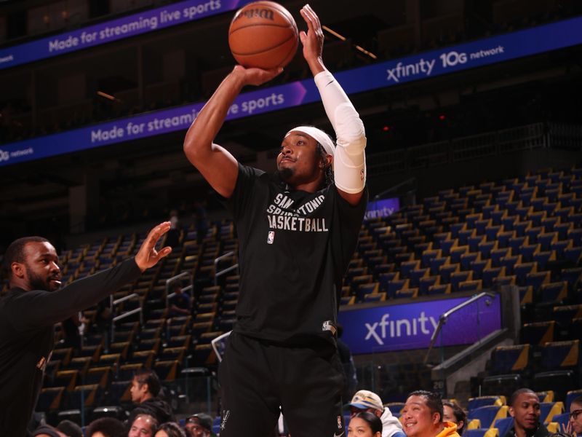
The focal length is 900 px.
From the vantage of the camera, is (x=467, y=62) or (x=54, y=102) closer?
(x=467, y=62)

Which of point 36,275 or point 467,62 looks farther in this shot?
point 467,62

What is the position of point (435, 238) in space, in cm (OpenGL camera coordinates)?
(264, -37, -1648)

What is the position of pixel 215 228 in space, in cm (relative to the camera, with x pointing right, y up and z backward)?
(-180, -23, -2155)

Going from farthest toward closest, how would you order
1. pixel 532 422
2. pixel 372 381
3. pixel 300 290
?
pixel 372 381, pixel 532 422, pixel 300 290

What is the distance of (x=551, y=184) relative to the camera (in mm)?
16703

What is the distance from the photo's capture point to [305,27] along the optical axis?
2327cm

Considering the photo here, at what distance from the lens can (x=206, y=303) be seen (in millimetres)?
17719

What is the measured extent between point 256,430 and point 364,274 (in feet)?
43.0

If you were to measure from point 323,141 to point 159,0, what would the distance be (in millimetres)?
21144

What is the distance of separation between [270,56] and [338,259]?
0.86 m

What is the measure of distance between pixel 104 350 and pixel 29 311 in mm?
13400

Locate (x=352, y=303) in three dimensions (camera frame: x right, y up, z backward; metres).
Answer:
(0.97, -1.34, -14.27)

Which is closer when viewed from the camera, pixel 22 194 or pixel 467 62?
pixel 467 62

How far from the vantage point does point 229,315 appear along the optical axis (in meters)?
16.0

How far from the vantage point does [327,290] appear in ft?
10.5

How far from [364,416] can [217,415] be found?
510cm

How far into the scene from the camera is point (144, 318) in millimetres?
18297

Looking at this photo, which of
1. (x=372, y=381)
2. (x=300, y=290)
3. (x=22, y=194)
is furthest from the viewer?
(x=22, y=194)

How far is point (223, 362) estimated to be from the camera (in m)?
3.17

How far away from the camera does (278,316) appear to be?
3123 millimetres

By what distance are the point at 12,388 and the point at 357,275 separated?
13.0 m

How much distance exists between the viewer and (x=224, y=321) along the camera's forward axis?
50.9 feet
